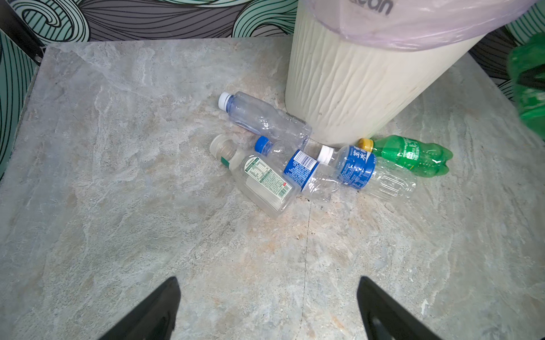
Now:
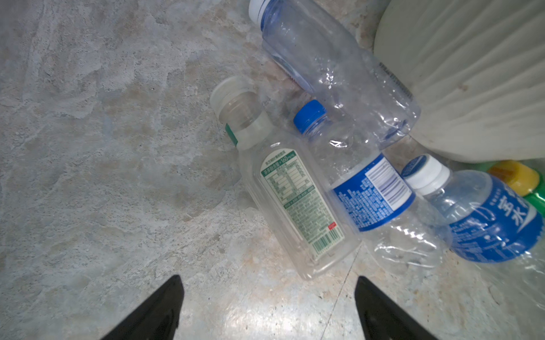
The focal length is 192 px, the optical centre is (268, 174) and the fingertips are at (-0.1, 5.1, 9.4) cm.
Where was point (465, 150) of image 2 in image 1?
[341, 139]
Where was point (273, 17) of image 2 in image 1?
[231, 105]
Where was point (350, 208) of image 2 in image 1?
[293, 178]
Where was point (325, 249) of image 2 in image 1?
[284, 195]
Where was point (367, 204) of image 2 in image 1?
[299, 172]
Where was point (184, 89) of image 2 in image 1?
[190, 150]
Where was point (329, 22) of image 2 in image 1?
[259, 101]
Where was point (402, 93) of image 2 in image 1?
[301, 122]
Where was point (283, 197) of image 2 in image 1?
[258, 177]
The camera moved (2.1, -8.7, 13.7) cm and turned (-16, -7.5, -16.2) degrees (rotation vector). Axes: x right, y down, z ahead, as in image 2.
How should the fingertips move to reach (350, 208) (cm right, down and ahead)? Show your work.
Same point in image 1: (293, 178)
Lens distortion: small
Without the rotation = (293, 178) rotated by (16, 7.5, 16.2) degrees = (326, 134)
Shift in y = 134 - 208 = -74 px
Pixels from centre = 134 - 174 = -40 px
Depth = (focal length × move down - pixels from centre × move ahead) / shift = (192 × (-8.7) - (-40) × 13.7) / (-74) = (-1670.4 - (-548)) / (-74) = -1122.4 / (-74) = 15.2 cm
Right of the camera ≈ 6.5 cm
Down from the camera ≈ 2.5 cm
Offset = (right, down, depth) - fingertips = (6.5, 2.5, 15.2) - (-0.1, 5.1, 9.4) = (6.6, -2.6, 5.8) cm
Would the fingertips close on that exact spot? no
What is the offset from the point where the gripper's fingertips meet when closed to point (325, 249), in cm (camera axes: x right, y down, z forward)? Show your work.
Same point in image 1: (284, 195)
Lens distortion: small
Without the rotation = (284, 195) rotated by (16, 7.5, 16.2) degrees = (311, 149)
Shift in y = 149 - 249 = -100 px
Pixels from centre = 149 - 174 = -25 px
Depth = (focal length × move down - pixels from centre × move ahead) / shift = (192 × (-8.7) - (-25) × 13.7) / (-100) = (-1670.4 - (-342.5)) / (-100) = -1327.9 / (-100) = 13.3 cm
Right of the camera ≈ 4.0 cm
Down from the camera ≈ 4.9 cm
Offset = (right, down, depth) - fingertips = (4.0, 4.9, 13.3) - (-0.1, 5.1, 9.4) = (4.1, -0.2, 3.9) cm
Would the fingertips close on that exact spot? no
